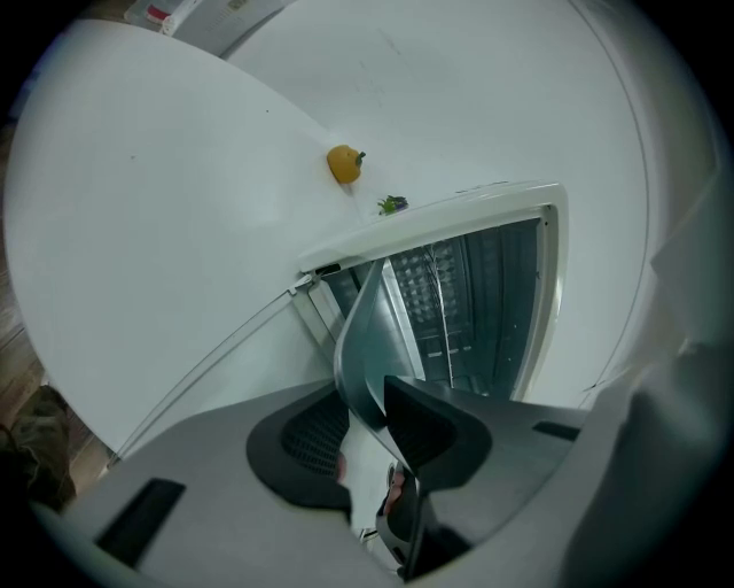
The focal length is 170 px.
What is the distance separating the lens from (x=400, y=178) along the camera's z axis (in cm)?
43.7

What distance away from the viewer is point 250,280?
128 mm

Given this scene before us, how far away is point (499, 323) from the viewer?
22.1 centimetres

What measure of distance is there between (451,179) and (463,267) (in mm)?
273

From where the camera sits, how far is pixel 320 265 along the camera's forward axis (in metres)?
0.159

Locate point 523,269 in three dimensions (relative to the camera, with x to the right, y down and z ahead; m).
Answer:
(0.176, -0.028, 0.153)

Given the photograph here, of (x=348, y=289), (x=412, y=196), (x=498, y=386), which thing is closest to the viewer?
(x=348, y=289)

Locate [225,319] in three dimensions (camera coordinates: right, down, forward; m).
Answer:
(-0.098, 0.018, 0.101)

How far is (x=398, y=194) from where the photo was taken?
458 millimetres

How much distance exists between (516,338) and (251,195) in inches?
14.31

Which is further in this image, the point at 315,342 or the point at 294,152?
the point at 294,152

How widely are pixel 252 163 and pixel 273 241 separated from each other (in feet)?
0.316

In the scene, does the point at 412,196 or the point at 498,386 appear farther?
the point at 412,196

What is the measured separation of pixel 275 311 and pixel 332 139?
1.780ft

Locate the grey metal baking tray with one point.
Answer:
[369,329]

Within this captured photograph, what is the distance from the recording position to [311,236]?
0.232 m

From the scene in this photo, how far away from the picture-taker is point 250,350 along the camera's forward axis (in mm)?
113

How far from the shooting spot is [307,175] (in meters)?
0.265
